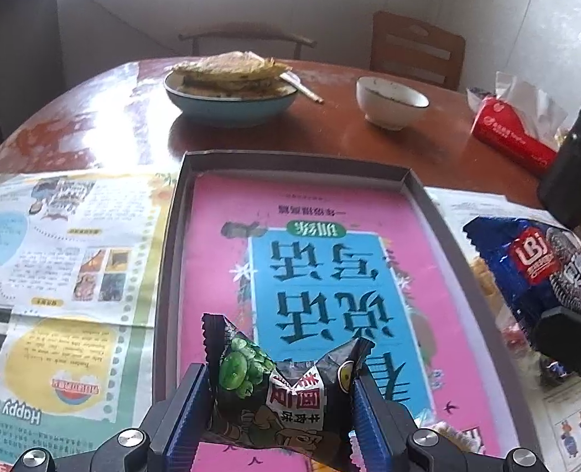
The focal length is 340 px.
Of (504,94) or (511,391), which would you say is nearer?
(511,391)

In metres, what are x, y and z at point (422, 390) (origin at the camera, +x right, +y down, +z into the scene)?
(0.089, 0.100, 0.197)

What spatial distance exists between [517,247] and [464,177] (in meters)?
0.38

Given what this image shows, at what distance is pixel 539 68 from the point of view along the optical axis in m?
0.81

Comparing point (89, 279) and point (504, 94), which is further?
point (504, 94)

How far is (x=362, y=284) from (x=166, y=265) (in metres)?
0.14

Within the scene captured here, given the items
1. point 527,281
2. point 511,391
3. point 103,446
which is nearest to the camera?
point 103,446

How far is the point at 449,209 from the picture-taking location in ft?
1.20

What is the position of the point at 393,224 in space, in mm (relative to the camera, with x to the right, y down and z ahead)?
(95, -12, 307)

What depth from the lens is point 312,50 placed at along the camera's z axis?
3.987 ft

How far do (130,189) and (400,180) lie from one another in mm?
271

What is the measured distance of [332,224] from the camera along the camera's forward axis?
11.54 inches

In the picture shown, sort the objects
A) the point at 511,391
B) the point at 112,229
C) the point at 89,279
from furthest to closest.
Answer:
the point at 112,229, the point at 89,279, the point at 511,391

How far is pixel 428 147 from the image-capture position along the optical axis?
48.1 centimetres

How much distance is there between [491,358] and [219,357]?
0.664 feet

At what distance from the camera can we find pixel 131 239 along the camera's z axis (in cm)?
26.3

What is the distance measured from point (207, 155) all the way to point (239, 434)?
0.24 m

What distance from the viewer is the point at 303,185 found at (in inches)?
12.67

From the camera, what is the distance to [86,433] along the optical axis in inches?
5.90

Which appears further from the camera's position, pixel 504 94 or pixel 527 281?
pixel 504 94

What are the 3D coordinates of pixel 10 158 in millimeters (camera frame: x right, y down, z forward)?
(-370, -121, 336)

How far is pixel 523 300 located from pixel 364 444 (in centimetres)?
7.4

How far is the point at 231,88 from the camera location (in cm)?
40.6
